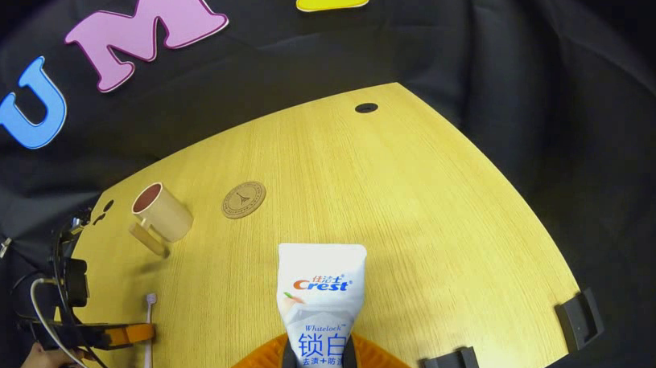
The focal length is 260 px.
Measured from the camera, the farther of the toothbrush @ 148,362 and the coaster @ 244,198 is the coaster.
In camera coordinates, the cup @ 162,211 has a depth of 39 centimetres.
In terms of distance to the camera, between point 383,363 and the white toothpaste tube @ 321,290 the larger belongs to the white toothpaste tube @ 321,290.
